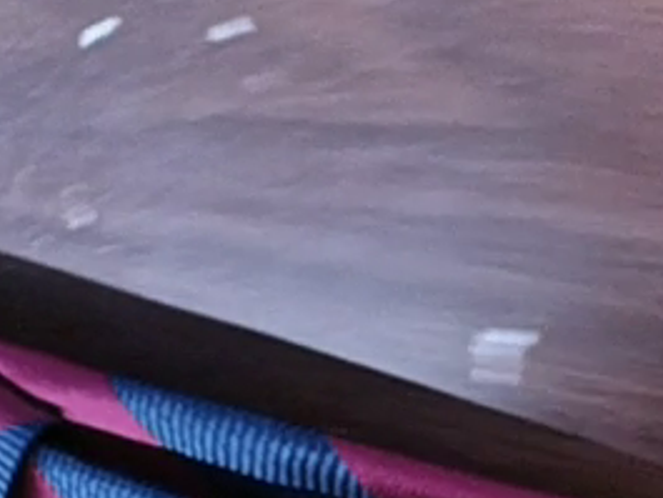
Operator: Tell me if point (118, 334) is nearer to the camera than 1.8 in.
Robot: No.
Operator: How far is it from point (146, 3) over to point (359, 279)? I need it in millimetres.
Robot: Around 45 mm.
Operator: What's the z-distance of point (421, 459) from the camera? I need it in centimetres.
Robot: Around 9.5 cm.
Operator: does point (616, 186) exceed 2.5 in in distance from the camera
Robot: Yes.
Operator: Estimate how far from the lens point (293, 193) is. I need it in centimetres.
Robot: Around 9.9 cm.
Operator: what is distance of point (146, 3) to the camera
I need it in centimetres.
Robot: Around 10.6 cm.
